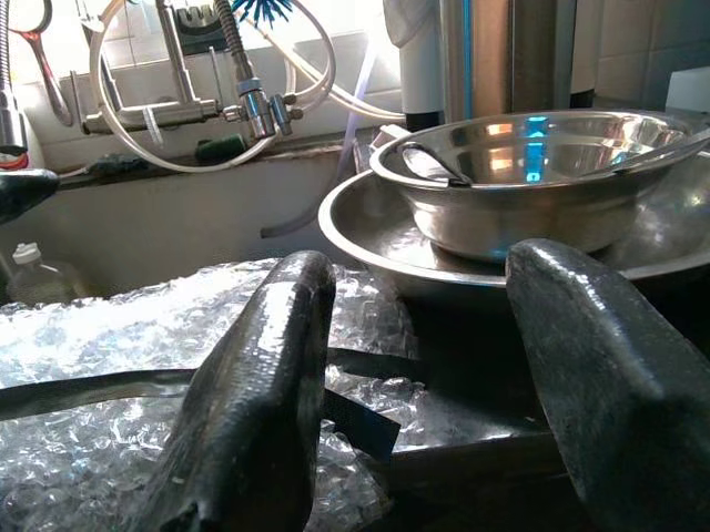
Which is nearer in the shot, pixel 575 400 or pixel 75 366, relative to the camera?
pixel 575 400

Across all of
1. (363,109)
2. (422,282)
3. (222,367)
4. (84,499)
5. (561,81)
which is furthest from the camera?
(363,109)

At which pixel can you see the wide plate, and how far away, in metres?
(366, 227), 0.236 metres

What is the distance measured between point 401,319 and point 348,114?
16.84 inches

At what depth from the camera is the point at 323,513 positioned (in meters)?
0.11

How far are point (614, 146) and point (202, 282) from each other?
19.6cm

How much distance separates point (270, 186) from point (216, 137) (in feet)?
0.34

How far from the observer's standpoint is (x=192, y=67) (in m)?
0.55

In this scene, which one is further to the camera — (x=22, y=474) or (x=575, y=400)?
(x=22, y=474)

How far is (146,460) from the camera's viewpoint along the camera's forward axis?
11.1 centimetres

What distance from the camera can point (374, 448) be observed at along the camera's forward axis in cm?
11.0

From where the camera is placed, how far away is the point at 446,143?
25.3cm

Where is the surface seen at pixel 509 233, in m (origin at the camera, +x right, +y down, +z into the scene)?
(0.063, -0.010, 0.180)

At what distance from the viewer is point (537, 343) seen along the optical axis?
80 mm

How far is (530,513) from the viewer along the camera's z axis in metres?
0.12

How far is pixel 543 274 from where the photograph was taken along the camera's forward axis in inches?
3.14

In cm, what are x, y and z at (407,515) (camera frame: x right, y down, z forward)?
(1.4, 6.7, 11.3)

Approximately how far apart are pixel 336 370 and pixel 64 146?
625 millimetres
